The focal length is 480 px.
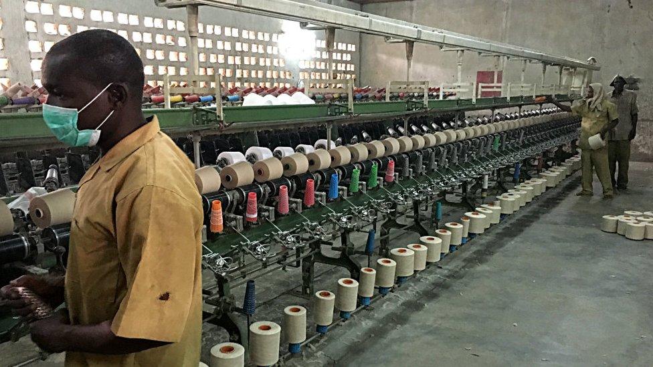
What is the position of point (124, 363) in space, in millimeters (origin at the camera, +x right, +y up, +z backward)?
(-500, -446, -1176)

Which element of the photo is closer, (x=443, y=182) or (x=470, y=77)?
(x=443, y=182)

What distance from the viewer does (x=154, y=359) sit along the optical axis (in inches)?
46.6

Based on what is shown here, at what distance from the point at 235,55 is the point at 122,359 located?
37.7 ft

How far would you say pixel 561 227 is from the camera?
6.71 m

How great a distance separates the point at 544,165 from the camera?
36.4ft

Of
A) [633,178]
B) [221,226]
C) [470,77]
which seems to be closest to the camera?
[221,226]

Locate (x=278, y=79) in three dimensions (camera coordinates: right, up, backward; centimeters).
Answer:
(-135, 293, -1343)

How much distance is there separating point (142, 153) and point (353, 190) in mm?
3181

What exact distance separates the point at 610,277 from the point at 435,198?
6.84 feet

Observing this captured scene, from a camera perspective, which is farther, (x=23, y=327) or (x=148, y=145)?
(x=23, y=327)

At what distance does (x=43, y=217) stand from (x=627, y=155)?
379 inches

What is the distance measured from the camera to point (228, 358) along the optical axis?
2723 mm

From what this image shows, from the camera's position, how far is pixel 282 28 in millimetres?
13281

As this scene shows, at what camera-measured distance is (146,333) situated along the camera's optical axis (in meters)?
1.01

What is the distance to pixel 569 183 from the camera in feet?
32.2

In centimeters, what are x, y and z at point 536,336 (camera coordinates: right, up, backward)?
(164, -119, -371)

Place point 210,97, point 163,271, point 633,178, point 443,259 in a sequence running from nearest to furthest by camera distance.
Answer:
point 163,271 < point 210,97 < point 443,259 < point 633,178

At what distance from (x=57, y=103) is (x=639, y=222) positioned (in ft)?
23.8

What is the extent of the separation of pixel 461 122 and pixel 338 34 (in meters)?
9.29

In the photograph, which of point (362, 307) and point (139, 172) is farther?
point (362, 307)

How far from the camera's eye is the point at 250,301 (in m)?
3.24

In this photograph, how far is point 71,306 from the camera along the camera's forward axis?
120cm
